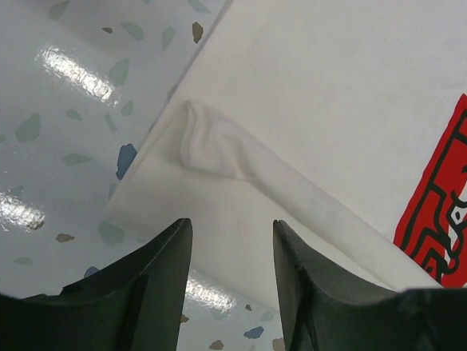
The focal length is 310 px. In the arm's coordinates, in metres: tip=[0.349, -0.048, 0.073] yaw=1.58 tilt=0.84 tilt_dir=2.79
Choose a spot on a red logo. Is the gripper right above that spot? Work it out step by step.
Red logo: at (448, 226)
Where the gripper would land: (200, 205)
Gap right in the picture: about 0.250 m
Gap up in the picture: about -0.035 m
Picture right, in the arm's axes = (cos(yaw), sin(yaw)) = (cos(1.58), sin(1.58)) = (-0.009, 1.000)
Picture up, in the arm's axes = (-sin(yaw), cos(yaw)) = (-1.000, -0.009)
Move = gap right * picture right + gap up * picture up = 0.250 * (-0.009, 1.000) + (-0.035) * (-1.000, -0.009) = (0.033, 0.250) m
New position = tip + move = (0.349, -0.048) + (0.033, 0.250) = (0.382, 0.202) m
Length of the move = sqrt(0.033^2 + 0.250^2) = 0.252 m
Lined up (within 0.02 m)? 0.252 >= 0.02, so no
